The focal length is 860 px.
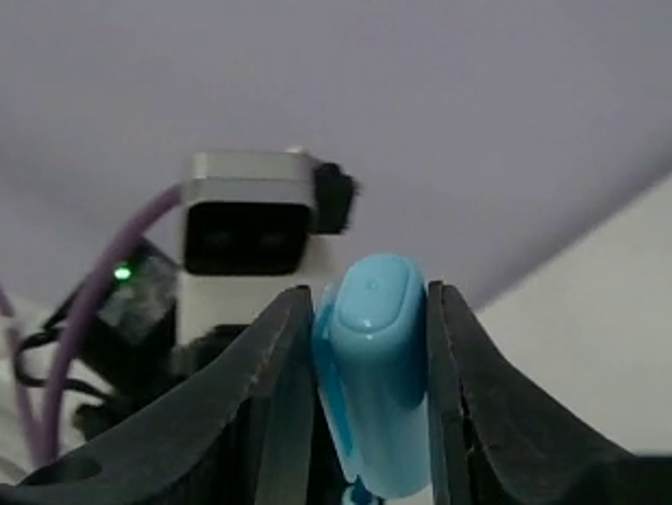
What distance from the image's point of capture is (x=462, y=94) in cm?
74.7

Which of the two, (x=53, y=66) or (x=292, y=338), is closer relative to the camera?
(x=292, y=338)

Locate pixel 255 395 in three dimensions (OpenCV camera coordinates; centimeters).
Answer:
(-0.9, 1.6, 9.8)

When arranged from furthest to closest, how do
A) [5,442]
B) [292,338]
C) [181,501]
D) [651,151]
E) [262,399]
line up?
[651,151]
[5,442]
[292,338]
[262,399]
[181,501]

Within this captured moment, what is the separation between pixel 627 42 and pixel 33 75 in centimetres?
50.8

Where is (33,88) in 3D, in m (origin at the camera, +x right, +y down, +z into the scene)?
(-0.250, -0.137, 0.725)

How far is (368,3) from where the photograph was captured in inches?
27.92

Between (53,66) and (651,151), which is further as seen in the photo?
(651,151)

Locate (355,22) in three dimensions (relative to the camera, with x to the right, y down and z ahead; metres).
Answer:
(0.017, -0.194, 0.716)

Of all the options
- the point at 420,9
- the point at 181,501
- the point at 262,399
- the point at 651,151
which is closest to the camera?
the point at 181,501

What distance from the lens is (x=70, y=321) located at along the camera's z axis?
0.345 meters

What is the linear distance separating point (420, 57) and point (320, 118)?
102 millimetres

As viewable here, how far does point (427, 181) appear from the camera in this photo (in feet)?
2.562

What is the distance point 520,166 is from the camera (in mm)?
778

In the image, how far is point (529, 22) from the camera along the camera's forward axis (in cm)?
72.1

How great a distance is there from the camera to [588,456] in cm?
7.6

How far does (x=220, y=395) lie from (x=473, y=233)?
721mm

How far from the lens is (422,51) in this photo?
0.729 metres

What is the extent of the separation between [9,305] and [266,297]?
26.4cm

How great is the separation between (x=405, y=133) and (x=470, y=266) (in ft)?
0.487

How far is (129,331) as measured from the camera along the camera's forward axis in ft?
1.151

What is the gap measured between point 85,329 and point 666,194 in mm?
561

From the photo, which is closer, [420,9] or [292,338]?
[292,338]
